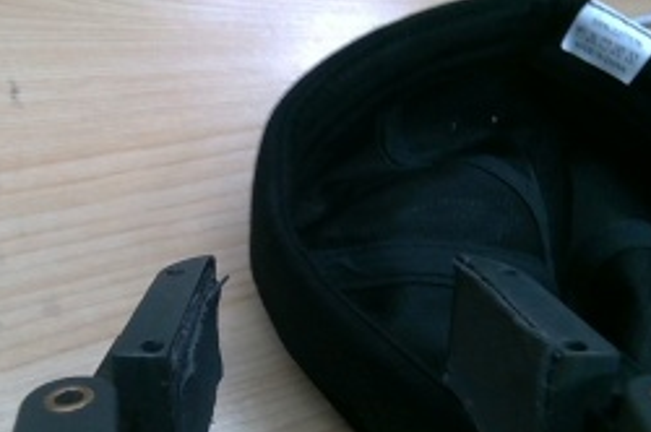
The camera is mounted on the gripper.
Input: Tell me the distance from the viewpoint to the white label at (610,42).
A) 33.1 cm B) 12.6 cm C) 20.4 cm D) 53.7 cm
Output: C)
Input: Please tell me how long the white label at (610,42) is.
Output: 2.9 cm
